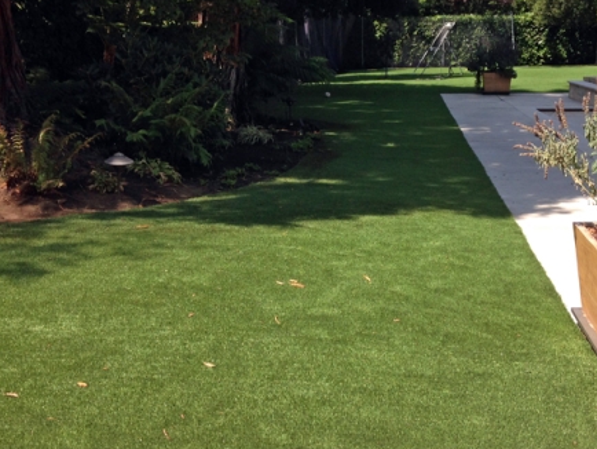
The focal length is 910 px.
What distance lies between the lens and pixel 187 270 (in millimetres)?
6230

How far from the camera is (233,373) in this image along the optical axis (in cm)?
463

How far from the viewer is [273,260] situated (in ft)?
21.5

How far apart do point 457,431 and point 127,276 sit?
2749 mm

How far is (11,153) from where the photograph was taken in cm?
807

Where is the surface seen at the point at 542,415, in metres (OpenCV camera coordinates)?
(1.14, 0.89, 4.28)

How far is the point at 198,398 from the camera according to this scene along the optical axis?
4361 millimetres

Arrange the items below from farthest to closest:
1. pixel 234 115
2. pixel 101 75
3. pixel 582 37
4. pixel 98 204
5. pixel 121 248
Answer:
pixel 582 37, pixel 234 115, pixel 101 75, pixel 98 204, pixel 121 248

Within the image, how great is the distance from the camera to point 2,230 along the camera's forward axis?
7256 millimetres

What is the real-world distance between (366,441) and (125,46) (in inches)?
313

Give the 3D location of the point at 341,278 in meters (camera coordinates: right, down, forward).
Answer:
(0.30, 0.37, 6.22)

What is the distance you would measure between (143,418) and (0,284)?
2111 millimetres

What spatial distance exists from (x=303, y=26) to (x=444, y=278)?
75.3 feet

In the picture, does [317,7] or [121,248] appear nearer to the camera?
[121,248]

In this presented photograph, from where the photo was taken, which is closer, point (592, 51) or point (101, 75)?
point (101, 75)

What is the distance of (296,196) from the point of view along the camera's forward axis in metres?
9.24

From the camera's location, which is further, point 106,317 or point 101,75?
point 101,75

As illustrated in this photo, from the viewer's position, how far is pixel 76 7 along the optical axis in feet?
38.4

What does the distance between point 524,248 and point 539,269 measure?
601 millimetres

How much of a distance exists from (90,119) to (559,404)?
292 inches

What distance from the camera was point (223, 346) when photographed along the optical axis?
4.97 meters

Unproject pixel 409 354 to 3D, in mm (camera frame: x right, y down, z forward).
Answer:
(598, 701, 4951)

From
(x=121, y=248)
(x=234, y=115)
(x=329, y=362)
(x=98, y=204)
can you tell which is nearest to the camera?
(x=329, y=362)
